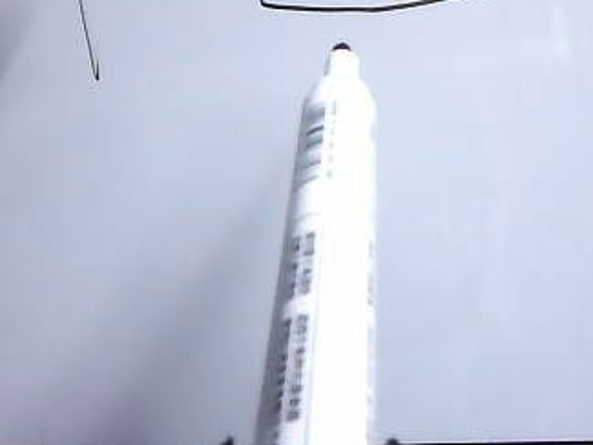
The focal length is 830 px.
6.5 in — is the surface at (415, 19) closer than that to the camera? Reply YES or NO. NO
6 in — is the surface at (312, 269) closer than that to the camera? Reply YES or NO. YES
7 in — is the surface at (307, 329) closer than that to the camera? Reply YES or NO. YES
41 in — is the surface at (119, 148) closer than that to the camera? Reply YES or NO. YES
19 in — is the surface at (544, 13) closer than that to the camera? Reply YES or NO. YES
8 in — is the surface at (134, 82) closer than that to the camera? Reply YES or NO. NO
